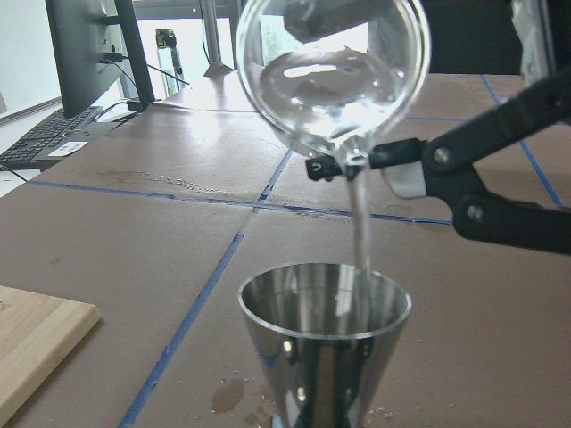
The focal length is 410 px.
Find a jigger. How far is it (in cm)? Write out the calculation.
Location: (324, 356)
Edge pixels: (255, 345), (393, 345)
Size in pixels = 393 - 255 = 138 px
Actual size ~ 6.2 cm
Depth = focal length * actual size / size in pixels = 410 * 6.2 / 138 = 18.4 cm
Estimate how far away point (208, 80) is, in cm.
121.0
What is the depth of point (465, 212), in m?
0.13
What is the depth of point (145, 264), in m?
0.48
